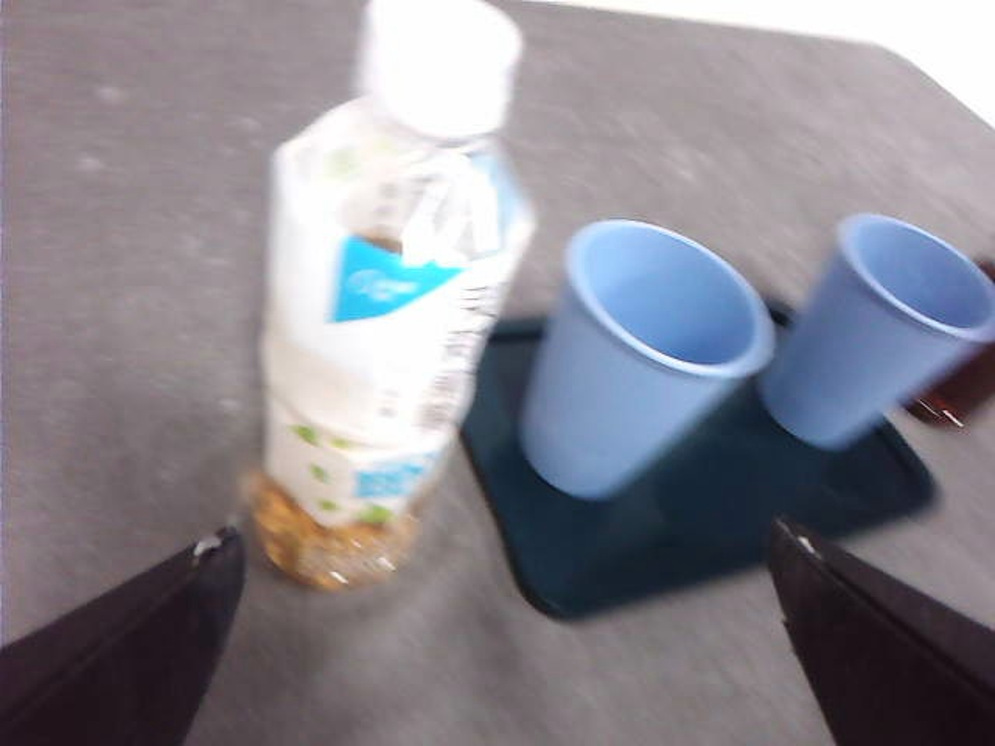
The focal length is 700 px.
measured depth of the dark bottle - 43.3 cm
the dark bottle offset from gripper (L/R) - 27.8 cm to the right
